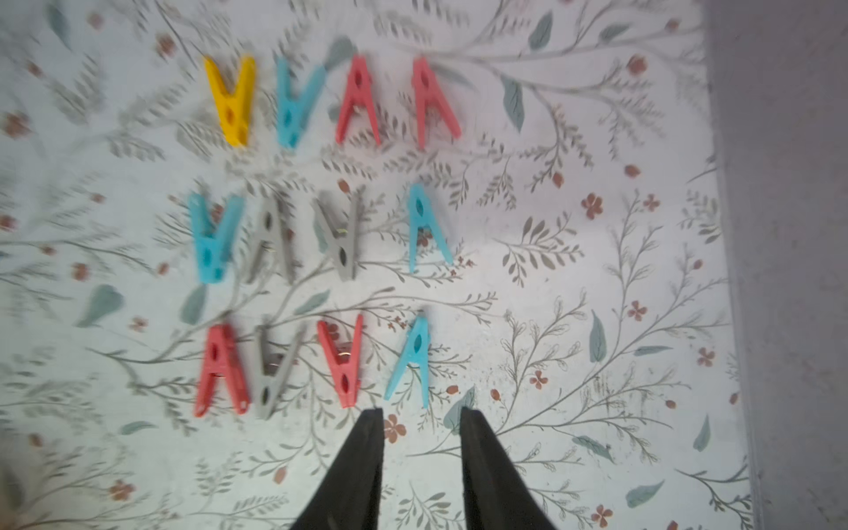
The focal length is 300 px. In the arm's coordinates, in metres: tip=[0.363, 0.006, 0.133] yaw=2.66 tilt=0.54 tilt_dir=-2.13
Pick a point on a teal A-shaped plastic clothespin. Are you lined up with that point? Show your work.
Teal A-shaped plastic clothespin: at (416, 350)
Where the gripper would land: (414, 352)
Error right in the image ~ 0.001 m
Error up in the image ~ 0.000 m
Image right, in the arm's axes = (cos(yaw), sin(yaw)) = (cos(2.66), sin(2.66)) = (-0.886, 0.463)
Image up, in the arm's axes = (-sin(yaw), cos(yaw)) = (-0.463, -0.886)
Move = error right * image right + error up * image up = 0.001 * (-0.886, 0.463) + 0.000 * (-0.463, -0.886) = (-0.001, 0.000) m
Goal = tip + move = (0.363, 0.006) + (-0.001, 0.000) = (0.362, 0.006) m
Length of the move = sqrt((-0.001)**2 + 0.000**2) = 0.001 m
Lined up (within 0.02 m)? 0.001 < 0.02, so yes
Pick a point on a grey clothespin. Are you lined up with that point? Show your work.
Grey clothespin: at (340, 238)
Where the gripper would land: (414, 352)
Error right in the image ~ -0.050 m
Error up in the image ~ 0.071 m
Image right, in the arm's axes = (cos(yaw), sin(yaw)) = (cos(2.66), sin(2.66)) = (-0.886, 0.463)
Image up, in the arm's axes = (-sin(yaw), cos(yaw)) = (-0.463, -0.886)
Move = error right * image right + error up * image up = -0.050 * (-0.886, 0.463) + 0.071 * (-0.463, -0.886) = (0.011, -0.086) m
Goal = tip + move = (0.363, 0.006) + (0.011, -0.086) = (0.374, -0.080) m
Length of the move = sqrt(0.011**2 + (-0.086)**2) = 0.087 m
Lined up (within 0.02 m)? 0.087 >= 0.02, so no
